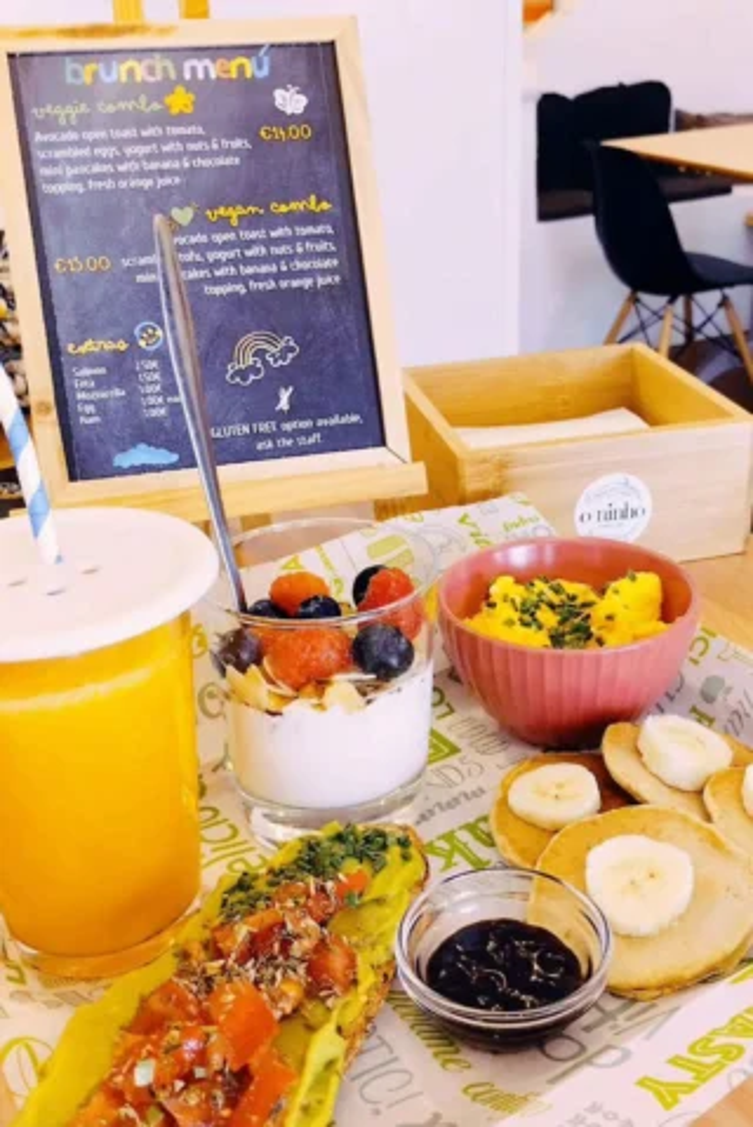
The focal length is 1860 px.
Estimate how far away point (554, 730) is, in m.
0.771
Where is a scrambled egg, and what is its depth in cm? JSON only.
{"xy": [570, 612], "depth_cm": 79.8}
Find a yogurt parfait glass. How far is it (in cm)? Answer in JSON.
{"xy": [328, 674], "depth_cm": 69.1}
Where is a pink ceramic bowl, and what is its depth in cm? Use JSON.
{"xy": [565, 674], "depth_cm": 75.4}
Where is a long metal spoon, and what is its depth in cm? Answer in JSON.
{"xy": [194, 394], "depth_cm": 71.0}
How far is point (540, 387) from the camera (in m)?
1.055
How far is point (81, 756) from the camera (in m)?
0.632
